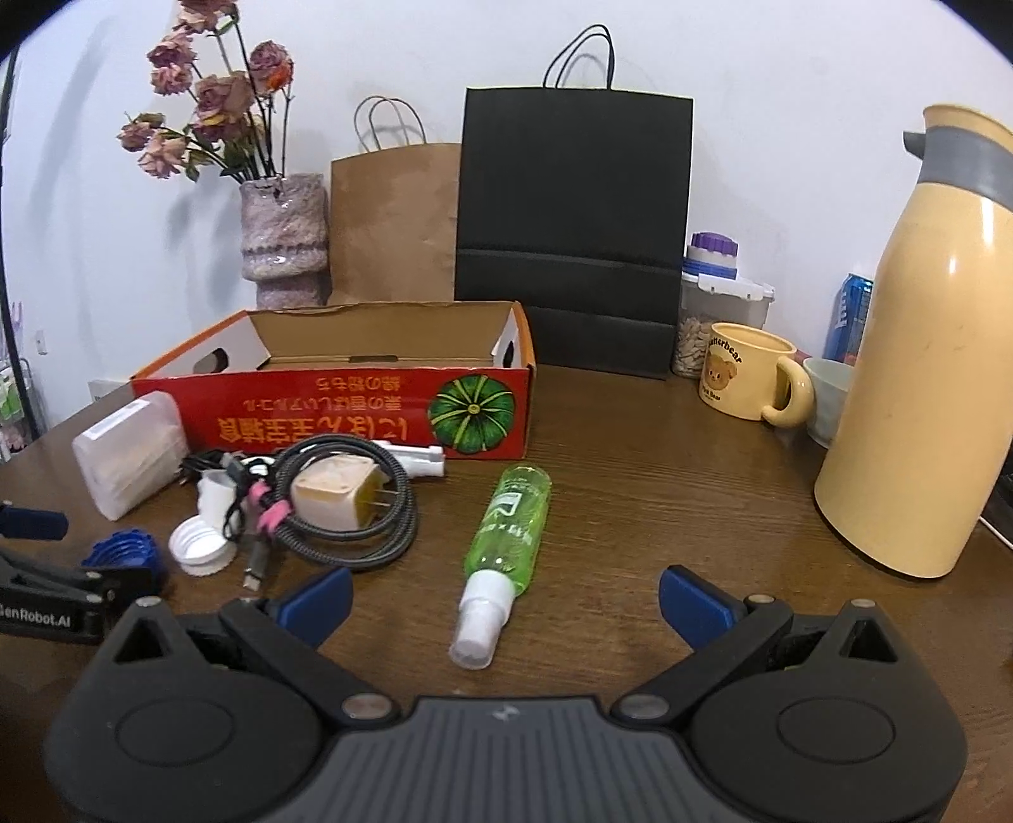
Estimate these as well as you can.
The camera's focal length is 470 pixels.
(1) To reach the yellow mug from the image centre, should the gripper move away from or towards the image's right edge?
Options: away from | towards
Solution: towards
(2) Scanning the photo from right to left, which object comes up first: the yellow mug or the green spray bottle at (504, 547)?
Options: the green spray bottle | the yellow mug
Solution: the yellow mug
(3) If the image is read out row by row starting from the top, is the green spray bottle at (504, 547) reached after the yellow mug?
Options: no | yes
Solution: yes
(4) In a nearest-first ordering of the white cap at (490, 592) and the yellow mug by distance from the camera, would placing the yellow mug first be correct or wrong?
Options: correct | wrong
Solution: wrong
